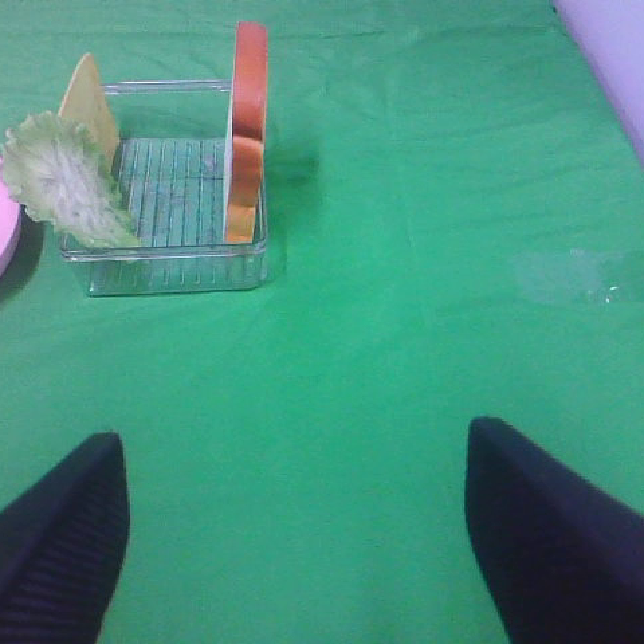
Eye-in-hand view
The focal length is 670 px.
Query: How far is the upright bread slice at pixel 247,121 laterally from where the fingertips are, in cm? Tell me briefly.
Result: 1.7 cm left, more or less.
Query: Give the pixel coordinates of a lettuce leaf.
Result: 61,175
